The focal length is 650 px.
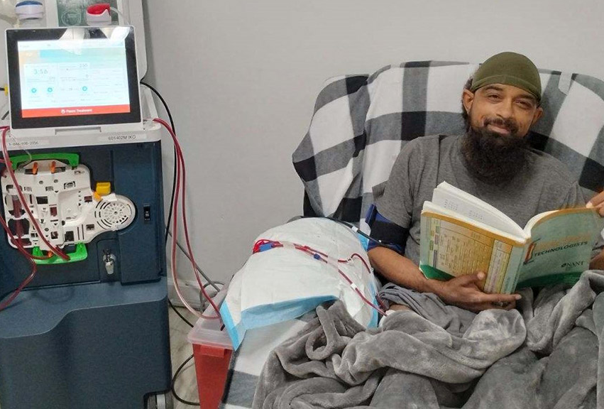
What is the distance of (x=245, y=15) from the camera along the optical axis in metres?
1.85

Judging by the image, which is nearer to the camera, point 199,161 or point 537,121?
point 537,121

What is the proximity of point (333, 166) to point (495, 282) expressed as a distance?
0.55 m

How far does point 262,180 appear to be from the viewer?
2.04 meters

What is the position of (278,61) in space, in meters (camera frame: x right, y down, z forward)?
(-0.07, -0.42, 1.89)

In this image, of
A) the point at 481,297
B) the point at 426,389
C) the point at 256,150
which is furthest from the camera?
the point at 256,150

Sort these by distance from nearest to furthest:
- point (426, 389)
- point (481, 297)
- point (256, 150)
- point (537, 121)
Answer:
point (426, 389), point (481, 297), point (537, 121), point (256, 150)

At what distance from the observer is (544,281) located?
1.39 metres

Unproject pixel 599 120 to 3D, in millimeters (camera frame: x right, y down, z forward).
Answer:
(700, -198, 1538)

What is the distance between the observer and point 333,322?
1.24 m

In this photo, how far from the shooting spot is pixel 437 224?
1291mm

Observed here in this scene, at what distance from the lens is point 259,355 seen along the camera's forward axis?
4.13 ft

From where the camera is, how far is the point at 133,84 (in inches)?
57.1

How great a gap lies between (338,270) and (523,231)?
0.39m

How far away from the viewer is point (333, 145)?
169cm

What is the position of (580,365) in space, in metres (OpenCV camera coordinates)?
(0.46, 0.27, 1.09)

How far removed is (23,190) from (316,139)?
72cm

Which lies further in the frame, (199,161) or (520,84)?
(199,161)

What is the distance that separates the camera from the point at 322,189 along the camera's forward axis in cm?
170

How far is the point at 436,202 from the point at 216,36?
3.01ft

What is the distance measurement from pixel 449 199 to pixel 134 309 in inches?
31.0

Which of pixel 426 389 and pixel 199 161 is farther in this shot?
pixel 199 161

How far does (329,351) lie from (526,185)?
0.67m
